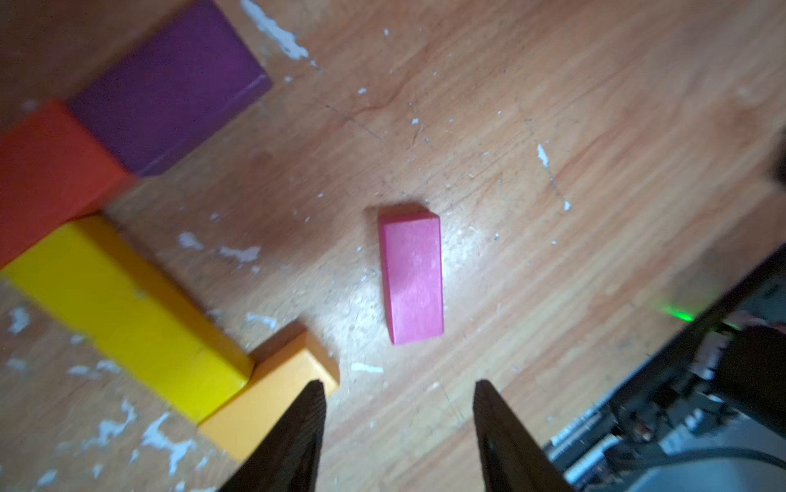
Prompt: in the cam frame, jaws up or down toward the magenta rectangular block at [410, 238]
Answer in JSON.
Response: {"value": "up"}

Prompt: In the camera's picture, would you move the gripper up or down to point at the purple block at [192, 77]? Answer in JSON.
Response: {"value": "up"}

Prompt: can u tell if the purple block at [192, 77] is left or right of gripper
Answer in JSON.
Response: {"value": "left"}

Prompt: How much more forward travel do the fingers need to be level with the purple block at [192, 77], in meters? Answer in JSON.
Response: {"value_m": 0.051}

Prompt: How far must the arm move sideways so the gripper is aligned with the magenta rectangular block at [410, 238], in meters? Answer in JSON. Positive means right.
Response: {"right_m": 0.006}

